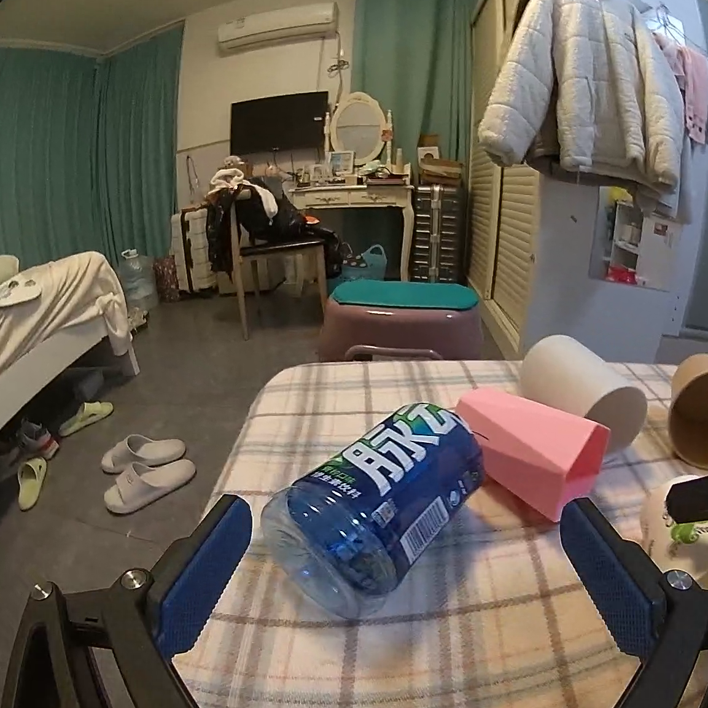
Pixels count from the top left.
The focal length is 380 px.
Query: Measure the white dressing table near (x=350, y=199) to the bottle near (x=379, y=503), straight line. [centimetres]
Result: 226.1 cm or so.
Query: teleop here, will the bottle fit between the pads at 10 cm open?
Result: Yep.
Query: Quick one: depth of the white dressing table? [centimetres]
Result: About 204.4 cm from the camera.
